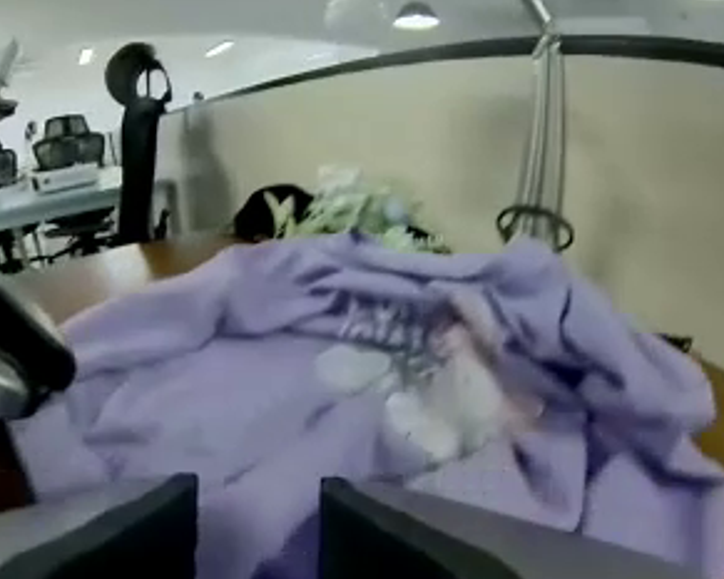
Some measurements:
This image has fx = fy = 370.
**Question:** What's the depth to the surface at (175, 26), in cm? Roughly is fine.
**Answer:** 350 centimeters

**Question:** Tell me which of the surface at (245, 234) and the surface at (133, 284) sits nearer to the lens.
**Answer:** the surface at (133, 284)

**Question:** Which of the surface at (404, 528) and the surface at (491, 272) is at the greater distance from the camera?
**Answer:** the surface at (491, 272)

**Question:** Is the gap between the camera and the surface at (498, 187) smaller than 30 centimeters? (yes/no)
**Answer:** no

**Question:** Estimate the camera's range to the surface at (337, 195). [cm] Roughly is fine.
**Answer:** 43 centimeters

